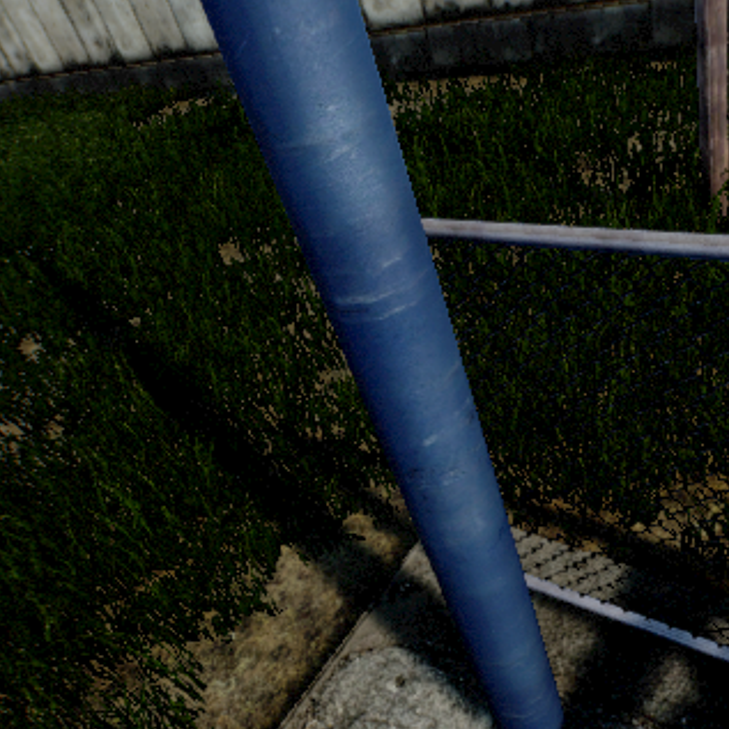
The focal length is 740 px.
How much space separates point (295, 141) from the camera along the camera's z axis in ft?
5.16

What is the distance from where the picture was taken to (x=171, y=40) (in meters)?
16.0

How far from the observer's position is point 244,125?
12.3 meters

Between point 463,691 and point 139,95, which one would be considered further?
point 139,95

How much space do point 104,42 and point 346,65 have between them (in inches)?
714

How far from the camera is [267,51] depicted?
4.83ft

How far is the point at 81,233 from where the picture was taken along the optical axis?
414 inches

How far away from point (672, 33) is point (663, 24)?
17cm

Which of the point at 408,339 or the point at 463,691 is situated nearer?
the point at 408,339

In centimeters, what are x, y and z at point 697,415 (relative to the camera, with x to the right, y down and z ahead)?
(206, 32, 434)

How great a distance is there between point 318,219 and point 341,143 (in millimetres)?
182

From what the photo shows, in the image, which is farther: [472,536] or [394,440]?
[472,536]

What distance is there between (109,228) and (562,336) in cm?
730

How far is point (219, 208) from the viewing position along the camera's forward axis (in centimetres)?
956

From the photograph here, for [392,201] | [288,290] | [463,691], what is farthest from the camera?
[288,290]

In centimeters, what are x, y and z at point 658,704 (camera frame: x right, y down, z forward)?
(130, 150, 307)

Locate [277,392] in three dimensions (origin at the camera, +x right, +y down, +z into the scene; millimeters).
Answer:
(-708, 251, 6359)

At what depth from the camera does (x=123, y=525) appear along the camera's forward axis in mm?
5160

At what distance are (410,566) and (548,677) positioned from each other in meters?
1.39

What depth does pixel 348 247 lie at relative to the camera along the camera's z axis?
5.56ft

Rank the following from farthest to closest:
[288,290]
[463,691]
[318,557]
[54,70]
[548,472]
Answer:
[54,70] → [288,290] → [318,557] → [548,472] → [463,691]

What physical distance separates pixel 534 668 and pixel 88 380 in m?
5.54

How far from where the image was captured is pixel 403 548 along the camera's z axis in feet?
14.8
